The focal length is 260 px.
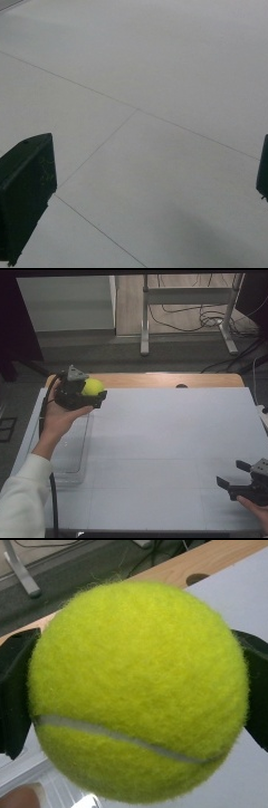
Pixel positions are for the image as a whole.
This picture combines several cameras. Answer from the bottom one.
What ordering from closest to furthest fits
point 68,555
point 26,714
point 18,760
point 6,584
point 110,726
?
point 110,726, point 26,714, point 18,760, point 6,584, point 68,555

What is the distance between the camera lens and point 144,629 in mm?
67

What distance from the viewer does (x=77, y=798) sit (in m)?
0.245

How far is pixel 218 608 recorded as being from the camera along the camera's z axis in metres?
0.400

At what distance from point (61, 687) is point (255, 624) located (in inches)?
14.61

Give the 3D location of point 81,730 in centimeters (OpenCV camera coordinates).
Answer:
(-1.4, 1.5, 6.9)

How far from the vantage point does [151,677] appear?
2.55 inches

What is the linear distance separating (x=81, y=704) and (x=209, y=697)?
0.108 ft

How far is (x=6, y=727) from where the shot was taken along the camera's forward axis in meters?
0.076

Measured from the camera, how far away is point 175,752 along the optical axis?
6.9cm

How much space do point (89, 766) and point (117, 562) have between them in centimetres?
172.1

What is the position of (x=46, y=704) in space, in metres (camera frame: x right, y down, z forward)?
(-0.026, 0.009, 0.074)

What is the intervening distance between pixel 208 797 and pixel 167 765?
8.27 inches

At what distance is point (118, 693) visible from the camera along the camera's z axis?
65 millimetres

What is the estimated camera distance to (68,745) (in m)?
0.071

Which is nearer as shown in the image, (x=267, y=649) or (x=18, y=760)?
(x=267, y=649)

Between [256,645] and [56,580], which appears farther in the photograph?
[56,580]
